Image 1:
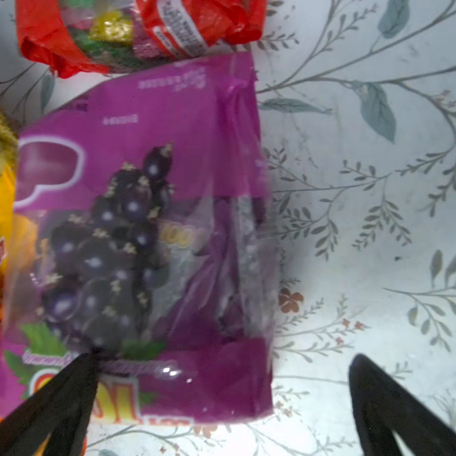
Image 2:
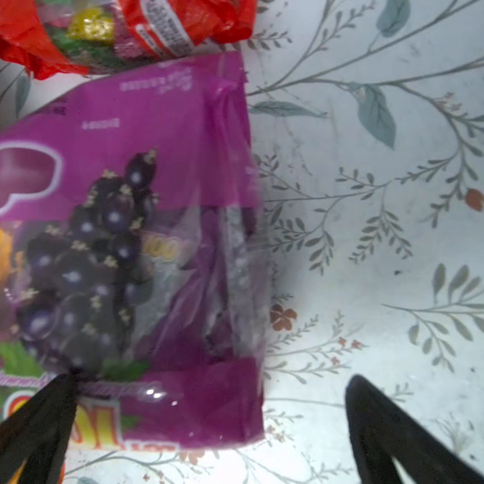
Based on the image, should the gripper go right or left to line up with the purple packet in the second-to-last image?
left
